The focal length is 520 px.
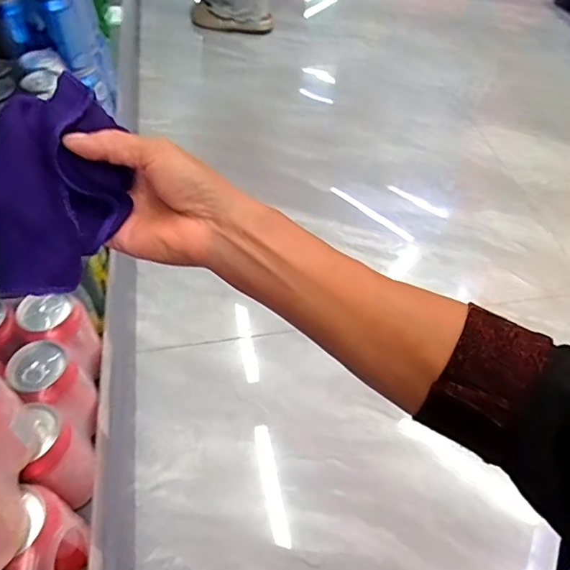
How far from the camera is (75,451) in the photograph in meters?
0.47

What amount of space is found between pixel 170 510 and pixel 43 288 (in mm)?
402

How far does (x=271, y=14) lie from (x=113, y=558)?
1.36 meters

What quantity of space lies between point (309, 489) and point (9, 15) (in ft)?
2.54

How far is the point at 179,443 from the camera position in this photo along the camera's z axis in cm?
68.0

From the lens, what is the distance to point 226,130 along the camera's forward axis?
1.08m

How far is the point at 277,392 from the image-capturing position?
2.349 ft

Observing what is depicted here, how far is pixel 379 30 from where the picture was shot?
1.46 metres

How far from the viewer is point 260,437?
681 millimetres

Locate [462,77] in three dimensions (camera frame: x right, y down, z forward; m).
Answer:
(0.448, -0.525, 1.325)

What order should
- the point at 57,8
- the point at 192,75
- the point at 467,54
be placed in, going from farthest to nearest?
the point at 467,54, the point at 192,75, the point at 57,8

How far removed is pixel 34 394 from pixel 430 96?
1.10 meters

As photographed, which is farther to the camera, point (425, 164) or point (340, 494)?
point (425, 164)

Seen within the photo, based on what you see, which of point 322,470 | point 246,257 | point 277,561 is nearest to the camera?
point 246,257

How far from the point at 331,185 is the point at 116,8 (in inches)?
26.79

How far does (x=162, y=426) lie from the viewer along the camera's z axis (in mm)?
694

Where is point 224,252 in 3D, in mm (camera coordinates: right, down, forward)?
(-38, -20, 322)

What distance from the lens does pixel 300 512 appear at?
0.62 m

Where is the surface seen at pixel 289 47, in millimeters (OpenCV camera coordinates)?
(11, -649, 1419)

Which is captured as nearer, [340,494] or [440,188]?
[340,494]

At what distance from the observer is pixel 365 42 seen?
142.2 centimetres

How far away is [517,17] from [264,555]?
5.417 ft

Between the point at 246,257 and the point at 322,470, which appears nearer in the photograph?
the point at 246,257
